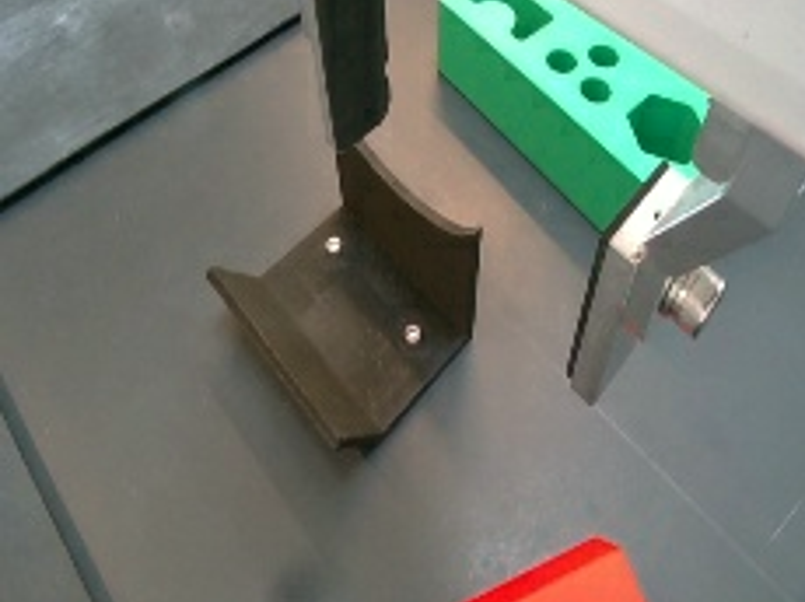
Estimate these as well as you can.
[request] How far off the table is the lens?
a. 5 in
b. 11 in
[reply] b
